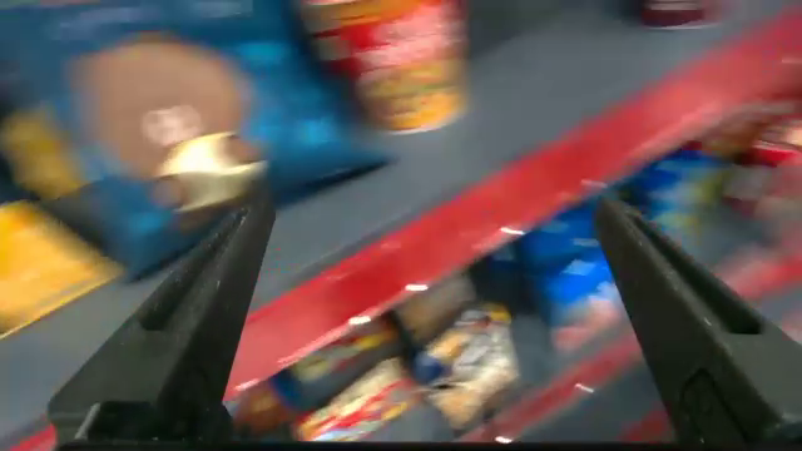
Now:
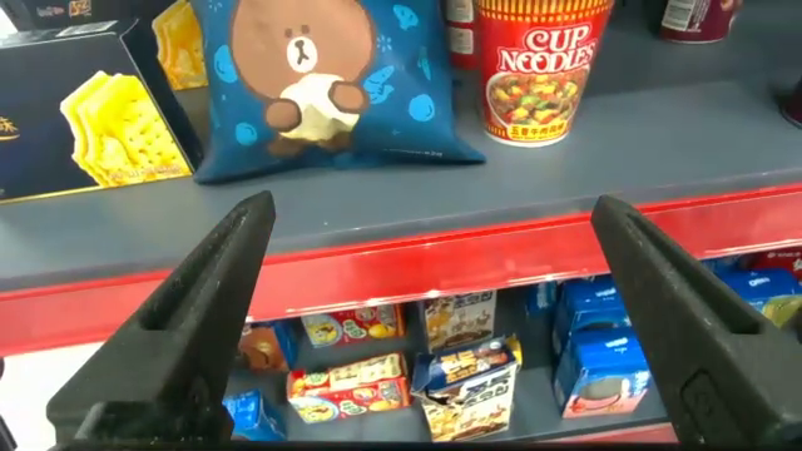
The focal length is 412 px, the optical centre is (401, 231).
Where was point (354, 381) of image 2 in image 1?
[358, 402]
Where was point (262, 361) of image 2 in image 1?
[264, 422]
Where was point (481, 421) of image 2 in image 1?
[496, 386]
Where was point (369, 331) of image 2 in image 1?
[359, 346]
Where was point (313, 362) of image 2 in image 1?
[314, 399]
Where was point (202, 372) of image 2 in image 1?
on the gripper
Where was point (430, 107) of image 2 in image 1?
[319, 129]
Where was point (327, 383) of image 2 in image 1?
[334, 415]
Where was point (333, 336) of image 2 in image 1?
[328, 365]
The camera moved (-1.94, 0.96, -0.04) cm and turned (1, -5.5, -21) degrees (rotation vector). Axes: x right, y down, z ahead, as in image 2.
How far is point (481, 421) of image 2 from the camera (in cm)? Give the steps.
Same point in image 1: (496, 386)
Lens distortion: small
Without the rotation = (496, 386) rotated by (-1, 5.5, 21) degrees = (473, 429)
Disparity in x = 473 − 481 = -8 px, too small to triangulate
Depth by eye ≈ 52.7 cm
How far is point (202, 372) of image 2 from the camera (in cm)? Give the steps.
Same point in image 1: it moves with the camera, so can't triangulate
Depth by eye ≈ 8.0 cm
